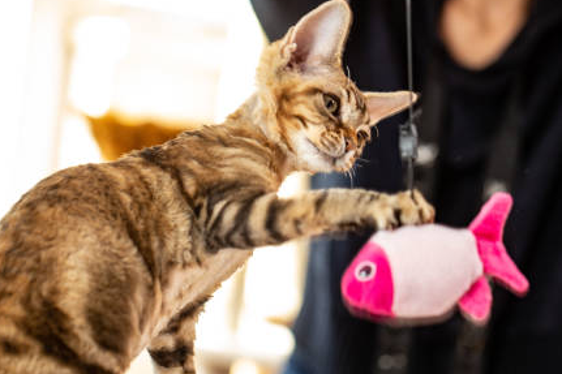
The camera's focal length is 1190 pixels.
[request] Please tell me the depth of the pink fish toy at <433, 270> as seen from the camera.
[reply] 66.2 centimetres
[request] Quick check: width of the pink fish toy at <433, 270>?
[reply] 5.2 centimetres
